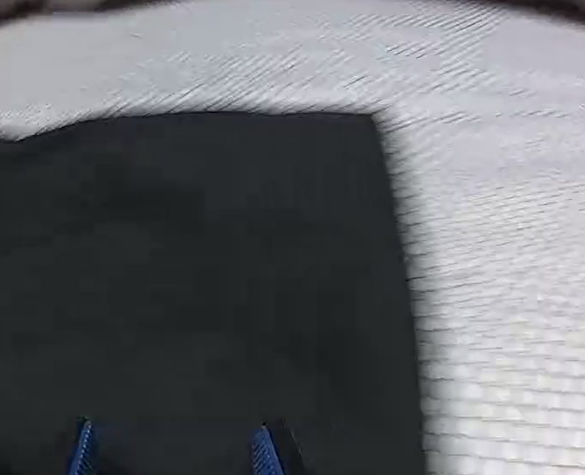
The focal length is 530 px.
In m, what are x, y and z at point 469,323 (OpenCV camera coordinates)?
(0.067, 0.030, 0.191)

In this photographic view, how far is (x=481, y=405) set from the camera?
0.164m

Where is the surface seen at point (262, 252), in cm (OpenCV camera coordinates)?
(-1.2, 0.6, 21.4)

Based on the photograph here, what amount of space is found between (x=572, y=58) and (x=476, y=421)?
1.278 feet

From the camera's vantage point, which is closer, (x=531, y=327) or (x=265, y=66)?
(x=531, y=327)

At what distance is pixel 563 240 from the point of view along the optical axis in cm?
22.5

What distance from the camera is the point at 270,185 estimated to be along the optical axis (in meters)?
0.255

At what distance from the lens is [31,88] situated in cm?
39.7

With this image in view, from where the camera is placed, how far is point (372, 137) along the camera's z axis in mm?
294

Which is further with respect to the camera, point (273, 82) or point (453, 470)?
point (273, 82)

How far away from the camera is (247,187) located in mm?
254

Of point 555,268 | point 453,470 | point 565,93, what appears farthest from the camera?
point 565,93

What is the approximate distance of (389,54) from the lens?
396mm

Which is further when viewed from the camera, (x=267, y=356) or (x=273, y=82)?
(x=273, y=82)

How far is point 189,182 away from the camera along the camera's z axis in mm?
255

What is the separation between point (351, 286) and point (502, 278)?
2.59 inches

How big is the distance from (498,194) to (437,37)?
234mm

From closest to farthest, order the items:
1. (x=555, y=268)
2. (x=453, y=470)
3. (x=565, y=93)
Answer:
(x=453, y=470) < (x=555, y=268) < (x=565, y=93)

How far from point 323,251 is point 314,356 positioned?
0.055 metres

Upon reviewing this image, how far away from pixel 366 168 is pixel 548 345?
12.8 cm

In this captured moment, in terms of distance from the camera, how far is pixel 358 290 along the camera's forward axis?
0.651 ft

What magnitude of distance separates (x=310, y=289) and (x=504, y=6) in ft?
1.588

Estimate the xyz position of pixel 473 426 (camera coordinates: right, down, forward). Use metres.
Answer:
(0.061, 0.058, 0.158)
